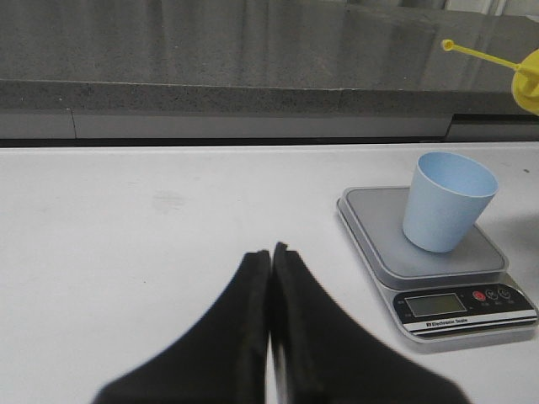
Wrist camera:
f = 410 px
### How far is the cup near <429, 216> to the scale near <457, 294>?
The 3D distance between the cup near <429, 216> and the scale near <457, 294> comes to 8.1 centimetres.

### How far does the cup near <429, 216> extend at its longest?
Physically, the cup near <429, 216> is about 10.4 centimetres in length.

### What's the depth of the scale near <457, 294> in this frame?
The scale near <457, 294> has a depth from the camera of 40.5 centimetres.

